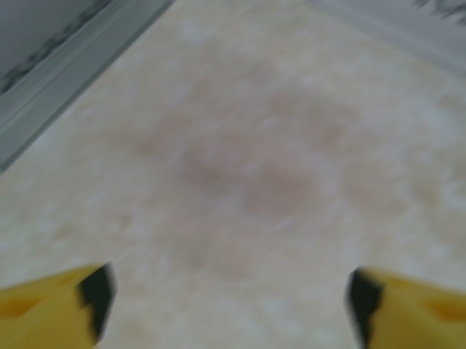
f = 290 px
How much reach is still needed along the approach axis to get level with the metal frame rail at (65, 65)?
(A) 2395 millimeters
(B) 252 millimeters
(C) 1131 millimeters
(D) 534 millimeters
(B) 252 millimeters
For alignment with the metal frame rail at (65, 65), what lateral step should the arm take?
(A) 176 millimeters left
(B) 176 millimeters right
(A) 176 millimeters left
